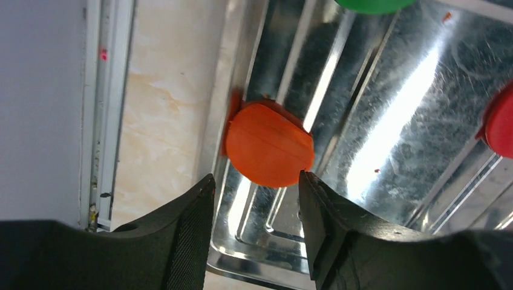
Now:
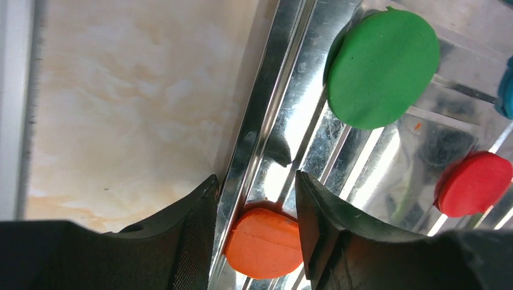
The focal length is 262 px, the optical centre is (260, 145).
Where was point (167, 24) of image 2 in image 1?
out of view
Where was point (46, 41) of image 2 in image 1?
out of view
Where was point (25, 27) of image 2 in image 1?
out of view
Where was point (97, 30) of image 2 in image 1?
out of view
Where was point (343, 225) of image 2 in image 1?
on the gripper
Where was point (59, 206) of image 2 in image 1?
[148, 84]
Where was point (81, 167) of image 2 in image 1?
[165, 49]
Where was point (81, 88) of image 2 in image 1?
out of view
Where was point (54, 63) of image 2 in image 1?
out of view
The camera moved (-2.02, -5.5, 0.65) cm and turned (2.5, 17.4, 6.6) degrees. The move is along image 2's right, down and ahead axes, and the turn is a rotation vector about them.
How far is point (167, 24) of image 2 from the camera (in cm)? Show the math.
In image 1: out of view, so can't triangulate
Depth by eye ≈ 11.3 cm
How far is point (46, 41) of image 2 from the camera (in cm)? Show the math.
In image 1: out of view, so can't triangulate
Depth by eye ≈ 10.7 cm
